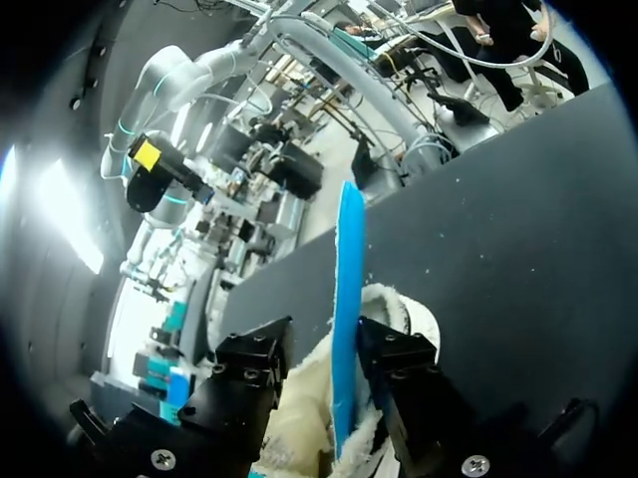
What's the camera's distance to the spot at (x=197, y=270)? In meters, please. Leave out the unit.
3.590
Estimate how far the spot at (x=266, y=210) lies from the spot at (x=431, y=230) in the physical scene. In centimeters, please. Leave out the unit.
191.9
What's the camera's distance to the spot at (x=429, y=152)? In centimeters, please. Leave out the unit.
83.0
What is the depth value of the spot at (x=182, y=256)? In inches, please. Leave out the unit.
134.4
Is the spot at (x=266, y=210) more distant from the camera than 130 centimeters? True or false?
true
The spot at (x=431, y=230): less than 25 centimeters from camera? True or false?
true
